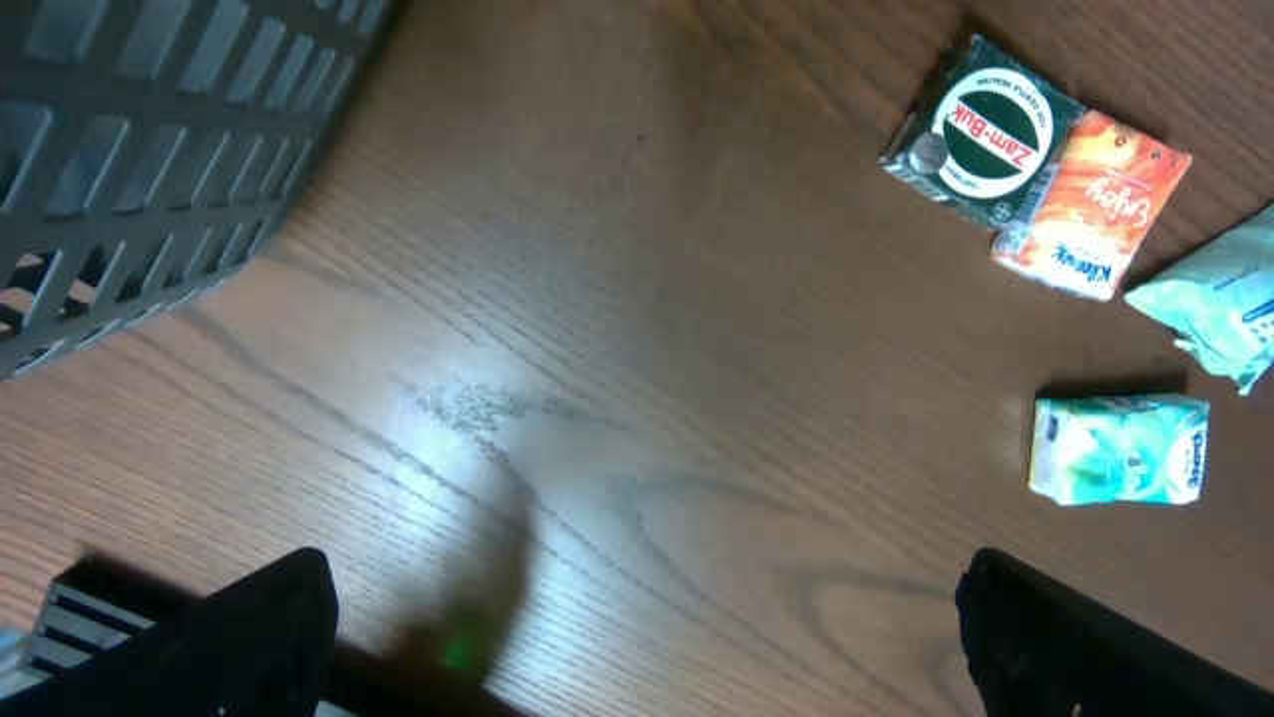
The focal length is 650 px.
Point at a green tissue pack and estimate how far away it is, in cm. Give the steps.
Location: (1117, 447)
Endpoints: (1117, 399), (1119, 501)
Apparent span = √((1119 − 1117)² + (501 − 399)²) = 102 px
True span ≈ 5.1 cm
Depth = focal length × true span / apparent span = 650 × 5.1 / 102 = 32.5 cm
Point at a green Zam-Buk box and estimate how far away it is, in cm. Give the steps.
Location: (980, 140)
Endpoints: (921, 95), (1050, 178)
Apparent span = √((1050 − 921)² + (178 − 95)²) = 153 px
True span ≈ 7.0 cm
Depth = focal length × true span / apparent span = 650 × 7.0 / 153 = 29.7 cm
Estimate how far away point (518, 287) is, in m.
0.320
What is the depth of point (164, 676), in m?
0.067
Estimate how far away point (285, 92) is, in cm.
22.3
